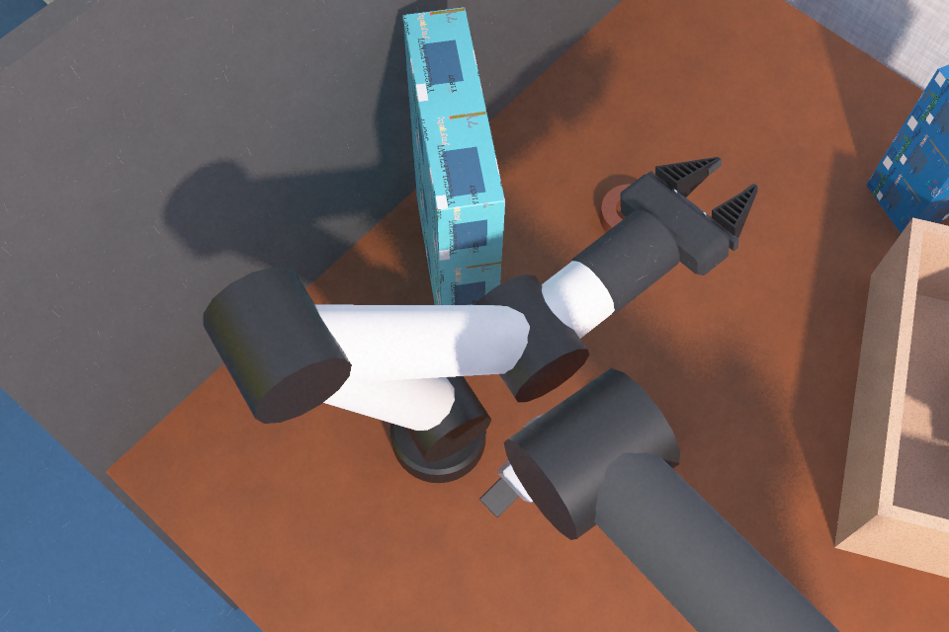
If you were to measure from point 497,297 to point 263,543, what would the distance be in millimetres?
360

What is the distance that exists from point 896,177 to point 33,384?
0.862m

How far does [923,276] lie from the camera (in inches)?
43.77

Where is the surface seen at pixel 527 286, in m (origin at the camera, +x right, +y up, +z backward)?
(0.042, 0.023, -0.866)

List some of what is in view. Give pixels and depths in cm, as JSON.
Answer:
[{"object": "box", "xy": [453, 158], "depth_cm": 86.0}]

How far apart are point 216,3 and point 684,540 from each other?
1.536ft

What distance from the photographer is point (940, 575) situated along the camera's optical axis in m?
1.023

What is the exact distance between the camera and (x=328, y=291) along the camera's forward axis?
114.5cm

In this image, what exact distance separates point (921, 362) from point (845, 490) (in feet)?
0.554

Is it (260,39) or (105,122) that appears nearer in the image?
(105,122)

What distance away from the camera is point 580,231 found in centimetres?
117.8

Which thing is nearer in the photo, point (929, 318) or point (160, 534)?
point (929, 318)

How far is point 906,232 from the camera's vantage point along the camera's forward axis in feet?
3.466

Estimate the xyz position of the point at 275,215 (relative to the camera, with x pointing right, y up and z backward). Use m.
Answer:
(-0.181, 0.091, -0.998)

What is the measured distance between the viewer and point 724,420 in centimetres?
108.8

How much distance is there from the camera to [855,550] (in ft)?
3.363

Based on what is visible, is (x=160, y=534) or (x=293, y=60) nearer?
(x=293, y=60)

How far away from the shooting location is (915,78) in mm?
1336
